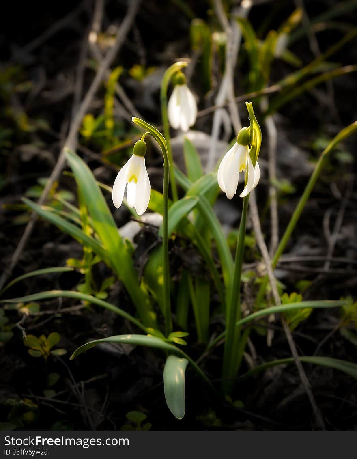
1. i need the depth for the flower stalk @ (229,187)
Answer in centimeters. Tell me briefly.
Looks like 22.3 centimeters.
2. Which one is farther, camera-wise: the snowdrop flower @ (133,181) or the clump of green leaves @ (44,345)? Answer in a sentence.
It's the clump of green leaves.
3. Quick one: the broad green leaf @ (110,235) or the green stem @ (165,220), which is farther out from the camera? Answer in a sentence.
The broad green leaf is the farther one.
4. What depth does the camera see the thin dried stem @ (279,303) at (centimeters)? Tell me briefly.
About 26.9 centimeters from the camera.
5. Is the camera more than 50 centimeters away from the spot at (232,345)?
nope
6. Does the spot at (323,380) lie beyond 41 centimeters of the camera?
nope
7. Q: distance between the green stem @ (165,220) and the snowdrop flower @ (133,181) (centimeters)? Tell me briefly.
Around 2.0 centimeters, point to point.
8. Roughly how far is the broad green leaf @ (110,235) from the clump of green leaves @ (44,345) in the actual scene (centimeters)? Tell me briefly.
Around 5.9 centimeters.
